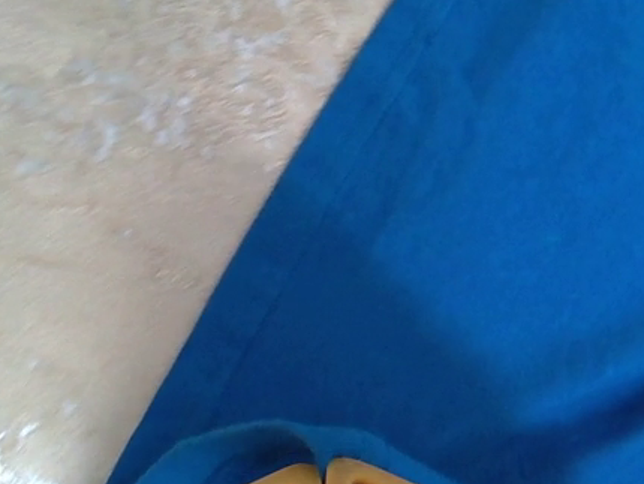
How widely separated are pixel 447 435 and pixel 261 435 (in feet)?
0.26

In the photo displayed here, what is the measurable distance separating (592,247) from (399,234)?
0.08 metres

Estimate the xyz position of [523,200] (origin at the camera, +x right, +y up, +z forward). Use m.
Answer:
(0.070, 0.014, 0.205)

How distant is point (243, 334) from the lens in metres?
0.18

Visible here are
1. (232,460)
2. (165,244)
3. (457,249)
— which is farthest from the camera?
(457,249)

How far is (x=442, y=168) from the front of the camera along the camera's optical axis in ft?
0.64

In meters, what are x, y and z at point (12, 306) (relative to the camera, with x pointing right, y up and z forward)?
(-0.085, -0.018, 0.158)

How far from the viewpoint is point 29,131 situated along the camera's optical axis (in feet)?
0.53

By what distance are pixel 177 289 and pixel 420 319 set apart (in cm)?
7.9

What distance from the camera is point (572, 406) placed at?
20.8 cm

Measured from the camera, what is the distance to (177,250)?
172mm

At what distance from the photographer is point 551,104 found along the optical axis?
0.21m

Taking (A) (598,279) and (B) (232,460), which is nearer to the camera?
(B) (232,460)

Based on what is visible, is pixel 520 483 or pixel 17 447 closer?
pixel 17 447

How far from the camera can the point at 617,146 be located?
21.6 centimetres

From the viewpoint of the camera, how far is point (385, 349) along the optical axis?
0.19m

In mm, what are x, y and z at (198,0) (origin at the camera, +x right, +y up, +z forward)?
(-36, 71, 175)

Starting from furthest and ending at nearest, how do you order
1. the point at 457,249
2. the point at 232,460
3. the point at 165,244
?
the point at 457,249 → the point at 165,244 → the point at 232,460

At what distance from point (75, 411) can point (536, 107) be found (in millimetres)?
179

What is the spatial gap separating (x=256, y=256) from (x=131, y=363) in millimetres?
48

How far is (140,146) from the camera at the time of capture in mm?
169

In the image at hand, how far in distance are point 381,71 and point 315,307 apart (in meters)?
0.08

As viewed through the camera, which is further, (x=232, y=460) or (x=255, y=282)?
(x=255, y=282)
